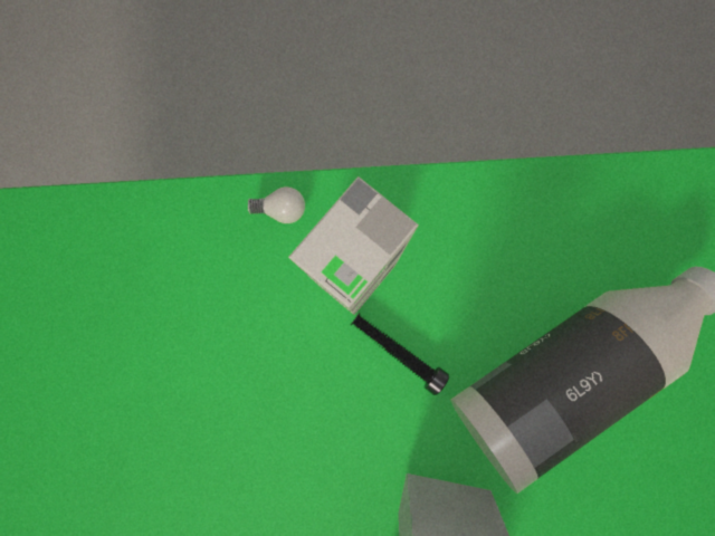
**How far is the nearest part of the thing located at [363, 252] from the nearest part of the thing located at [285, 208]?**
Approximately 4.2 cm

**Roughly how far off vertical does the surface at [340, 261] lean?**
Approximately 90°

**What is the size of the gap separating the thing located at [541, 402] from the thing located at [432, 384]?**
Approximately 0.8 cm

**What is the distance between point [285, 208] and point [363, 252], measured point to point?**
Approximately 13.4 cm

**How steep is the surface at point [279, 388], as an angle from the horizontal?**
Approximately 0°

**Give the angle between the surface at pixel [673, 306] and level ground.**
Approximately 36°

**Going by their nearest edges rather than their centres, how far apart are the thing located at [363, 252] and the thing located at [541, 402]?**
Approximately 8.5 cm

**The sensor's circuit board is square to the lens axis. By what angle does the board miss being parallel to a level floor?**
Approximately 8°

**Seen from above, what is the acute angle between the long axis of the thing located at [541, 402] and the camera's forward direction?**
Approximately 60°

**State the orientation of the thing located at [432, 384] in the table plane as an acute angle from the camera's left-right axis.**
Approximately 37°

